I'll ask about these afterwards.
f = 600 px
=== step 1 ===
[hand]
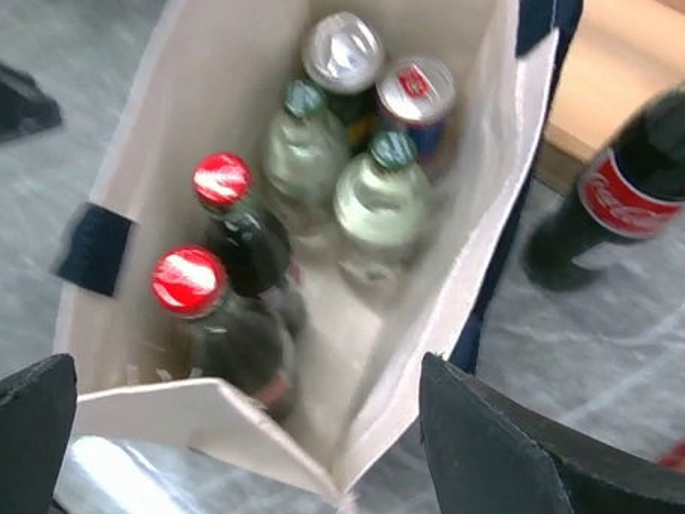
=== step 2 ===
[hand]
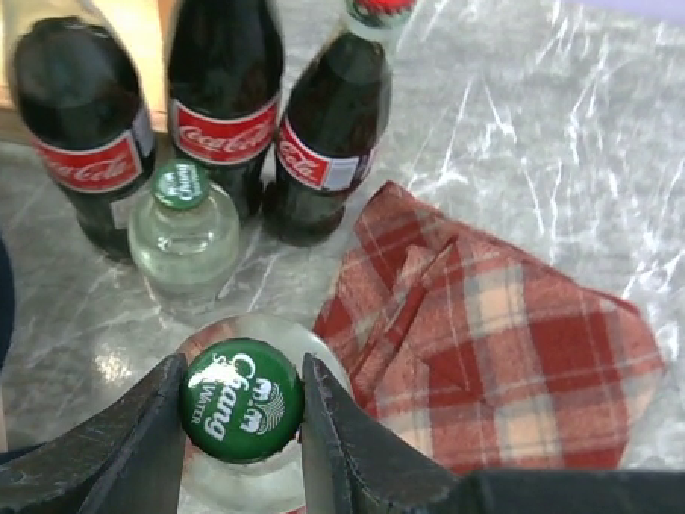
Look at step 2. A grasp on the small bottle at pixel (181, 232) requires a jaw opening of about 6.7 centimeters.
